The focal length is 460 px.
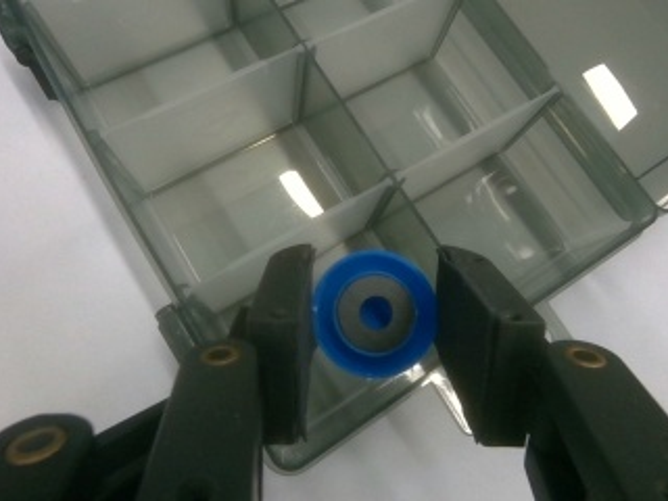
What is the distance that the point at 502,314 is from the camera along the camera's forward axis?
6.8cm

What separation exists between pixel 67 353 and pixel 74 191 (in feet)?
0.181

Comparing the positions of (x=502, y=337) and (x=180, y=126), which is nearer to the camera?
(x=502, y=337)

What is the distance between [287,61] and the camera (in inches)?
5.24

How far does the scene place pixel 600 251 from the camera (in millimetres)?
138

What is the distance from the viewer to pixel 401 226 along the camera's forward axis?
0.454ft

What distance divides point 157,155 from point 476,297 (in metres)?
0.109

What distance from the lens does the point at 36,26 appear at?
0.127m

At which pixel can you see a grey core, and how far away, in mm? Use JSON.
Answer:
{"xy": [374, 312], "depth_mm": 90}

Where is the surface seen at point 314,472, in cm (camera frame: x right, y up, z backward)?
(-0.6, -7.0, -14.1)

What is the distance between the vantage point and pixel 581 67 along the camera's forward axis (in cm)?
19.5

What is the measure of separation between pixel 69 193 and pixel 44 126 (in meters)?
0.028

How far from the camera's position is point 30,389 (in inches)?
5.44

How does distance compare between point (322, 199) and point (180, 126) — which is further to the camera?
point (322, 199)

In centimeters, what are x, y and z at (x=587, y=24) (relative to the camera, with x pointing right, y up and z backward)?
(11.3, 10.1, -20.2)

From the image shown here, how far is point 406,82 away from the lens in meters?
0.182

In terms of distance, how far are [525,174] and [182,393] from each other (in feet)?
0.522

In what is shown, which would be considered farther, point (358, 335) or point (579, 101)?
point (579, 101)
